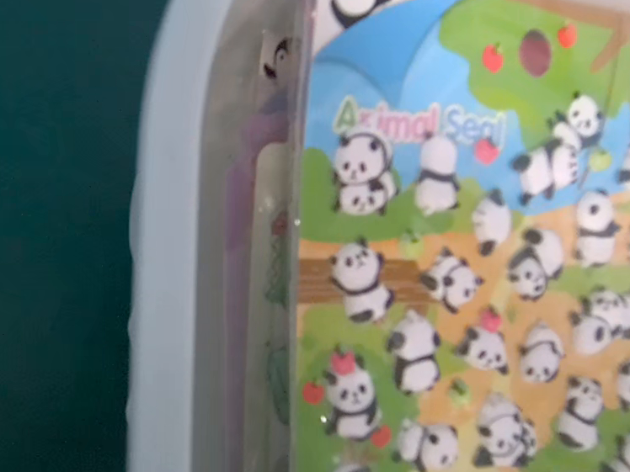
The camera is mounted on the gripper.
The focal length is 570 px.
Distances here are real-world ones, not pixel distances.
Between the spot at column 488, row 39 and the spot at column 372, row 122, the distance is 2.6 centimeters.
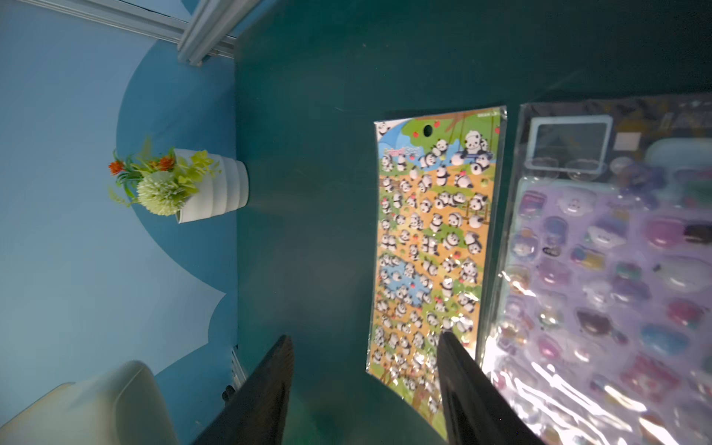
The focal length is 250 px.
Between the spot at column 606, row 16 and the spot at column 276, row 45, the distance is 36.6 centimeters.
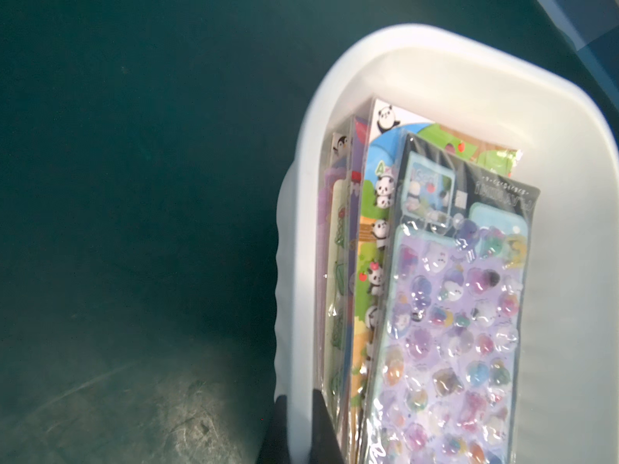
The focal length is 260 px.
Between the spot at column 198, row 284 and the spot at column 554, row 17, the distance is 58.4 centimeters.
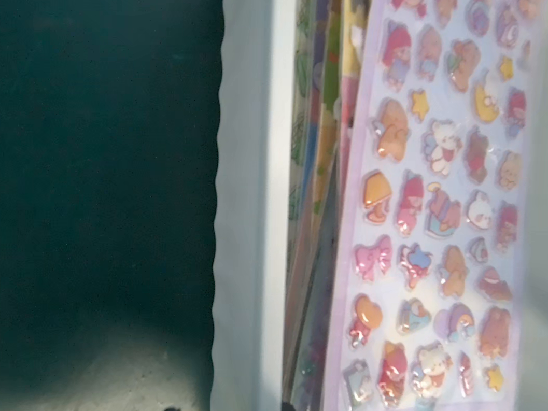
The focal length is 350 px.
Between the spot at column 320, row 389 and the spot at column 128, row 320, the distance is 7.0 centimeters.
